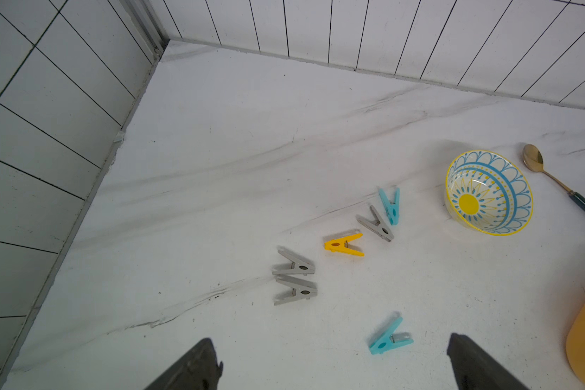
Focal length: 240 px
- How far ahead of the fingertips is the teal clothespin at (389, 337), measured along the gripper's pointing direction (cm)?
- approx. 13.7 cm
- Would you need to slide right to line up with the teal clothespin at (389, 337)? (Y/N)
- Y
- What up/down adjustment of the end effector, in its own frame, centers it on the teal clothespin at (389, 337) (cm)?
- 17.8 cm down
